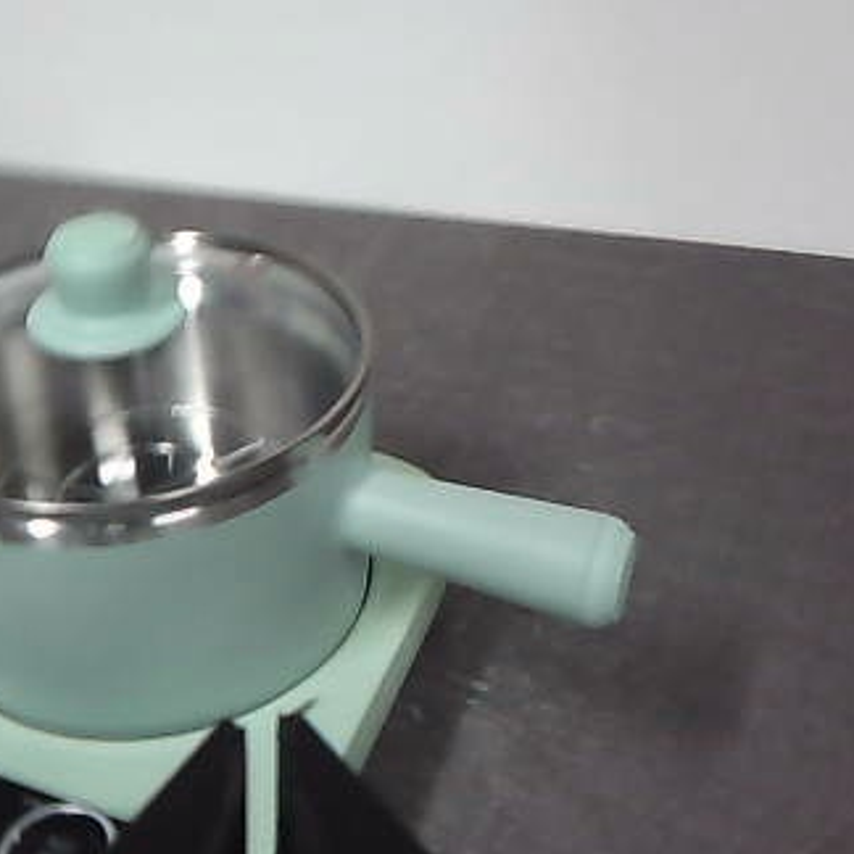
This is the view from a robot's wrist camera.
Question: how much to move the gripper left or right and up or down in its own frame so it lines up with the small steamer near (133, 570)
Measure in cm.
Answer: Left: 3.4 cm, down: 6.8 cm

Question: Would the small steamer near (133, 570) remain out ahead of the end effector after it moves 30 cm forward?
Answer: No

